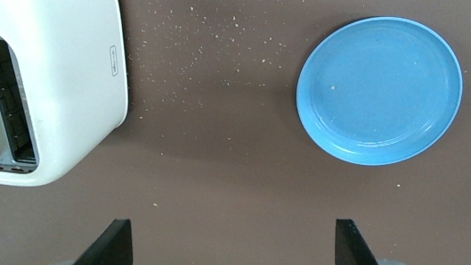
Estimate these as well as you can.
Measure the width of the round blue plate at pixel (379, 89) from the image. Tell me briefly.

Somewhere near 19.8 cm.

Is it the white toaster at pixel (58, 56) or the round blue plate at pixel (379, 89) that's closer to the camera? Tell me briefly.

The white toaster.

